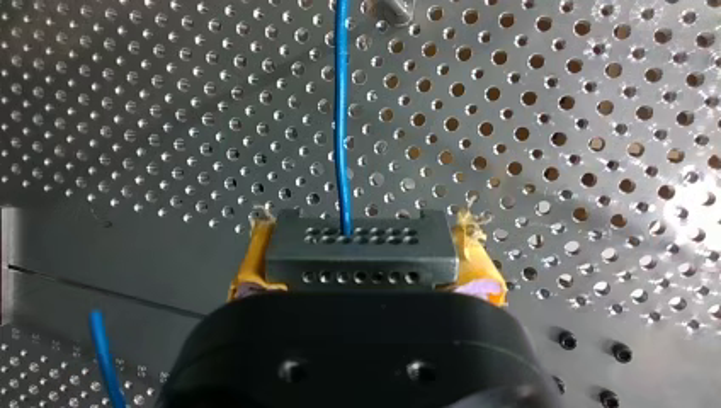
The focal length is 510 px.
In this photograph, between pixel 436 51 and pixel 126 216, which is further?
pixel 126 216

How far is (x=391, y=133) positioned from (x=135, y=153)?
196mm

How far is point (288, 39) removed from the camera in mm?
340

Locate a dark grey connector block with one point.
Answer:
(357, 247)

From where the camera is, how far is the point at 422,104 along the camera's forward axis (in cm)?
32.0

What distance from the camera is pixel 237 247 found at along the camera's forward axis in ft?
1.188

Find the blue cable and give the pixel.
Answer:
[340,109]

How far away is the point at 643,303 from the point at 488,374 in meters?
0.277

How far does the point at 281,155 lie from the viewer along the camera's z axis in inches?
13.83

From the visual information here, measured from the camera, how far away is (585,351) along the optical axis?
31.9 cm

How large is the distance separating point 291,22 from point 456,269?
273 millimetres

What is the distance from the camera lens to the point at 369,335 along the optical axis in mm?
80

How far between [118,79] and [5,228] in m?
0.154

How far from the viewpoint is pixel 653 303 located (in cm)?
30.4

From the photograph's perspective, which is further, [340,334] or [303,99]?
[303,99]

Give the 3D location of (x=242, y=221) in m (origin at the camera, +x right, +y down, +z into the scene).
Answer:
(-0.085, 0.003, 0.360)

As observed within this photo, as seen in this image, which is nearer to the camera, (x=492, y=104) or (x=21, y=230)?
(x=492, y=104)

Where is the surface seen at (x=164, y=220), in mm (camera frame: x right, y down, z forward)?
(-147, 1, 381)

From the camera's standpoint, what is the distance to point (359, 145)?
13.30 inches
